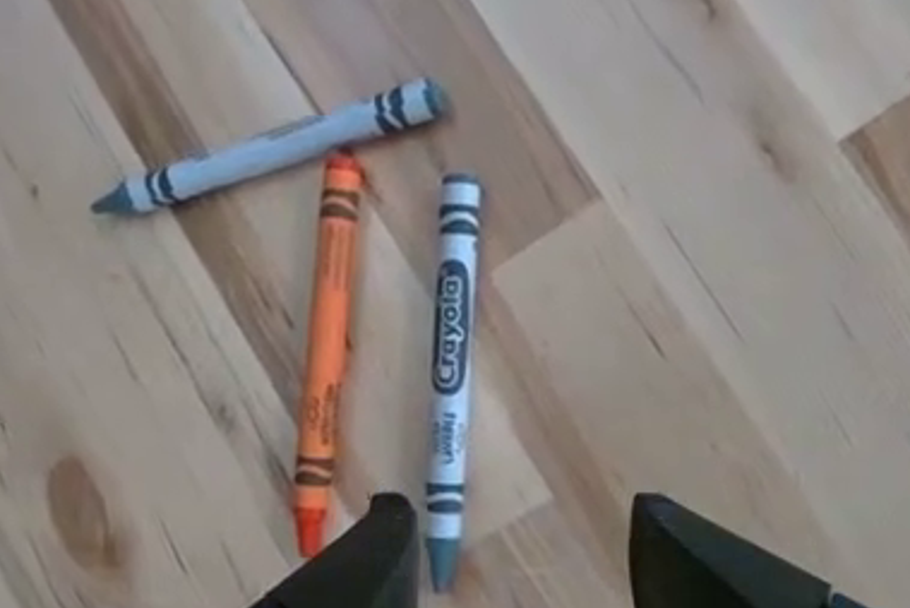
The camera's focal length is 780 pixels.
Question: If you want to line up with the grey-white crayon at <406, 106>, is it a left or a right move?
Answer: From what I can see, left.

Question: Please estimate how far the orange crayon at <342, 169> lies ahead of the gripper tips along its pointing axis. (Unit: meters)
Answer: About 0.09 m, forward only.

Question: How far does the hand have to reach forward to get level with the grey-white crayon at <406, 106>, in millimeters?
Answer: Around 86 mm forward.

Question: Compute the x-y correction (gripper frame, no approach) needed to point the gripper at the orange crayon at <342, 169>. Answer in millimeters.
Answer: The alignment correction needed for the orange crayon at <342, 169> in the gripper's frame is 38 mm to the left and 42 mm up.

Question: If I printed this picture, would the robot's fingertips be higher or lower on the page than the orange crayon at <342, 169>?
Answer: In the picture, the robot's fingertips appear lower than the orange crayon at <342, 169>.

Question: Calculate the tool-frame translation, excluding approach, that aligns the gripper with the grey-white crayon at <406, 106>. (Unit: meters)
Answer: The in-plane displacement from the gripper axis to the grey-white crayon at <406, 106> amounts to 0.02 m to the left and 0.06 m up.

